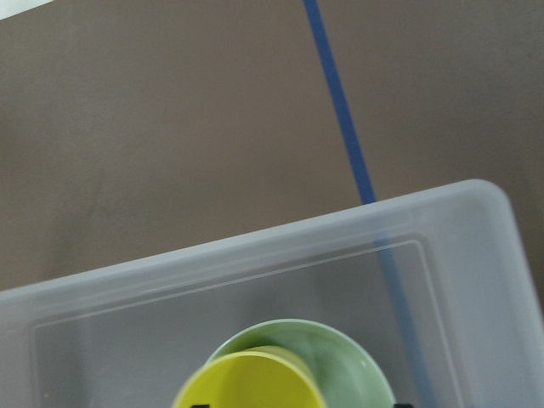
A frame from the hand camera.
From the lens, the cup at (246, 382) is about twenty-six centimetres away.
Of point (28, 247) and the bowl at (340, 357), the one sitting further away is point (28, 247).
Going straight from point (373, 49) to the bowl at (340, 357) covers twenty-three centimetres.
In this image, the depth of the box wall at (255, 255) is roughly twenty-eight centimetres.
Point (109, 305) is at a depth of twenty-nine centimetres.
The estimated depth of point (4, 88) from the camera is thirty-four centimetres.
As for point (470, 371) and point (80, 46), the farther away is point (80, 46).
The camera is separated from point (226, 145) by thirty-one centimetres.
